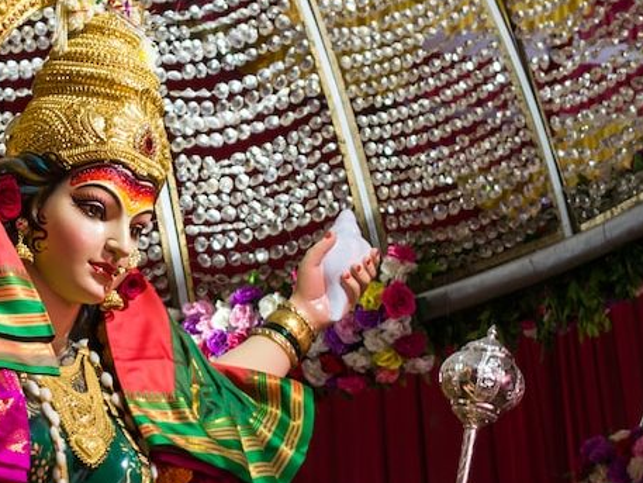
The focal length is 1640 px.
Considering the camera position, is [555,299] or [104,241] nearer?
[104,241]

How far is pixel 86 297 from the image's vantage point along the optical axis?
3004 millimetres

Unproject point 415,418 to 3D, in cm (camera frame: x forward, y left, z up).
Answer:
(613, -35, -66)

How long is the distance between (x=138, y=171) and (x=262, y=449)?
59cm

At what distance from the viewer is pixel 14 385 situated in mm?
2815

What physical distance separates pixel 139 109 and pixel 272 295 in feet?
4.95

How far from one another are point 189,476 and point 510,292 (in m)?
1.71

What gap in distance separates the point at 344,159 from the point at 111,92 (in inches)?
64.5

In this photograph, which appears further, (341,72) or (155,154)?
(341,72)

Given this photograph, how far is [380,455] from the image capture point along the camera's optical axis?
20.1 feet

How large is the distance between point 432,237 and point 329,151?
38 centimetres

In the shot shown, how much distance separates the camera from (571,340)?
6136 mm

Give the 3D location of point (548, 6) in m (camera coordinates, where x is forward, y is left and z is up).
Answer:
(4.39, -0.60, 0.62)

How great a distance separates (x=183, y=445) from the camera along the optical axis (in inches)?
117

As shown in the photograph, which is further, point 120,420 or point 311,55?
point 311,55

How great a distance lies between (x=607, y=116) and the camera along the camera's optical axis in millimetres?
4383

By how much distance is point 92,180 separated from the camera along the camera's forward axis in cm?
299

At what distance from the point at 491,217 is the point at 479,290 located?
0.71 ft

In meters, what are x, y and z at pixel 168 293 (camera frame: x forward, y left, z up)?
(4.73, 0.44, -0.15)

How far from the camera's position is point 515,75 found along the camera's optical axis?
4464 millimetres

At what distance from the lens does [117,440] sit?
2988 millimetres
